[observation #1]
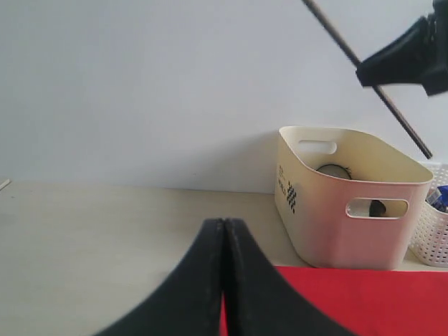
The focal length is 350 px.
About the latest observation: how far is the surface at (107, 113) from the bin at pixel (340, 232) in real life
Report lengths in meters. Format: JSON {"value_m": 0.432}
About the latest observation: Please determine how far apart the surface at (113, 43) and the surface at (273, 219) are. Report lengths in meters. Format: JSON {"value_m": 0.398}
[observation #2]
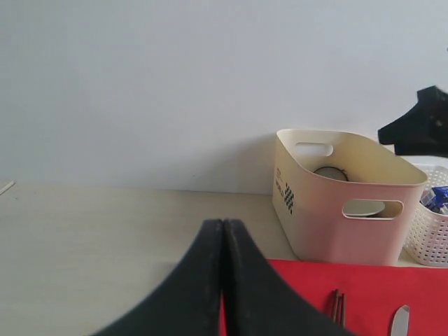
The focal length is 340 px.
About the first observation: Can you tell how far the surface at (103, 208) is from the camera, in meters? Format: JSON {"value_m": 0.613}
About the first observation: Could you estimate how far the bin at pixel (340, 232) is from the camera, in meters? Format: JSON {"value_m": 0.459}
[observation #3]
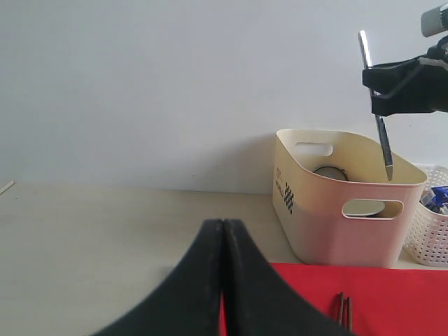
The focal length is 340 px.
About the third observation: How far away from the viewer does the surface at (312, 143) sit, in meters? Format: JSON {"value_m": 0.662}
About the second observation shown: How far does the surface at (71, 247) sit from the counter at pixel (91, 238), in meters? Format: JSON {"value_m": 0.031}
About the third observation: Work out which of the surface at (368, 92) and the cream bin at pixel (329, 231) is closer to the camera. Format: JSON {"value": "cream bin at pixel (329, 231)"}
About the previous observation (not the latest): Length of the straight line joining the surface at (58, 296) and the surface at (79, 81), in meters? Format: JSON {"value_m": 0.357}
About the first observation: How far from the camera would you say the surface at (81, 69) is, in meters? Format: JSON {"value_m": 0.590}
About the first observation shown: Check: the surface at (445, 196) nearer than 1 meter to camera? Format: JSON {"value": true}
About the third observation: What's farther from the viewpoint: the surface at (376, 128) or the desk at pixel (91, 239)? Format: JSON {"value": "surface at (376, 128)"}
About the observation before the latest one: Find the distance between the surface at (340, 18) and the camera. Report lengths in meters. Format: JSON {"value_m": 0.569}
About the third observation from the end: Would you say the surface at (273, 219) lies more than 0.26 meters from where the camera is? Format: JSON {"value": true}
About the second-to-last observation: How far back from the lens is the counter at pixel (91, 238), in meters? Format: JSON {"value_m": 0.524}
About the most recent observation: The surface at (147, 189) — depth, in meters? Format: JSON {"value_m": 0.690}
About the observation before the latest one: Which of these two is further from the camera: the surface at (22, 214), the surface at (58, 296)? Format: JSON {"value": "surface at (22, 214)"}
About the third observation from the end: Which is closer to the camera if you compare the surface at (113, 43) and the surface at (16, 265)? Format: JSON {"value": "surface at (16, 265)"}
